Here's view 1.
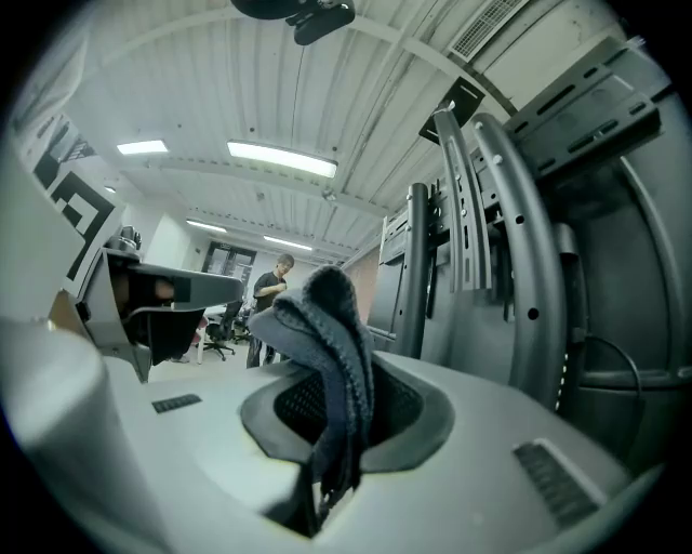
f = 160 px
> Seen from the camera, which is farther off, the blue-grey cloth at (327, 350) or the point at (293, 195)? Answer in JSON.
{"estimate": "point at (293, 195)"}
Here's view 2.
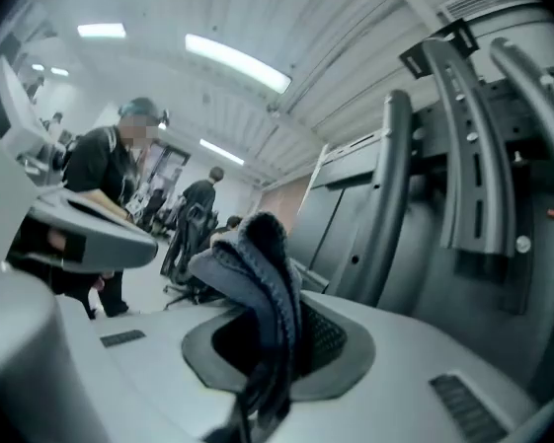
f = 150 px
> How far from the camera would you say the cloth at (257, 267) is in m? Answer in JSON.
{"estimate_m": 0.07}
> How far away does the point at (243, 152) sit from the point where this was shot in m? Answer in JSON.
{"estimate_m": 3.83}
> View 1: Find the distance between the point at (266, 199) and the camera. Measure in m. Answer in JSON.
{"estimate_m": 2.85}
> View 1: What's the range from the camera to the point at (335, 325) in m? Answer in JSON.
{"estimate_m": 0.07}
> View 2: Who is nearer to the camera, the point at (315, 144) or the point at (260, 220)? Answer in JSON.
{"estimate": "point at (260, 220)"}
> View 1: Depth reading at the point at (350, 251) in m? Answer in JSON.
{"estimate_m": 4.61}
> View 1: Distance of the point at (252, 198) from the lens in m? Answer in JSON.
{"estimate_m": 2.84}
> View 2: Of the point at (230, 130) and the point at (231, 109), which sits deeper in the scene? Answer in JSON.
{"estimate": "point at (230, 130)"}
